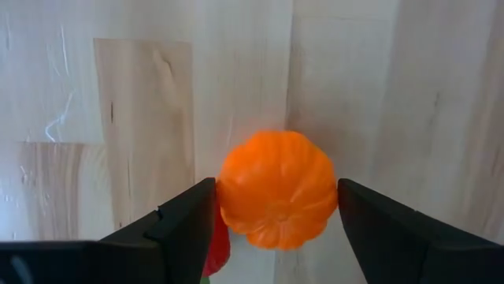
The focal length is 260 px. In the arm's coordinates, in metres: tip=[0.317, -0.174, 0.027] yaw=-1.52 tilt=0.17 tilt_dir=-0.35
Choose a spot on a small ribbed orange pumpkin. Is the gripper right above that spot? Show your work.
Small ribbed orange pumpkin: pixel (276, 189)
Going straight down, the gripper lands at: (277, 189)
Gap right in the picture ≈ -0.003 m
Gap up in the picture ≈ 0.003 m
Picture right, in the arm's axes = (cos(yaw), sin(yaw)) = (cos(-1.52), sin(-1.52)) = (0.051, -0.999)
Picture up, in the arm's axes = (-sin(yaw), cos(yaw)) = (0.999, 0.051)
Move = gap right * picture right + gap up * picture up = -0.003 * (0.051, -0.999) + 0.003 * (0.999, 0.051) = (0.003, 0.003) m
New position = tip + move = (0.317, -0.174) + (0.003, 0.003) = (0.320, -0.171) m
Distance to move = sqrt(0.003^2 + 0.003^2) = 0.004 m
Lined up (within 0.02 m)? 0.004 < 0.02, so yes
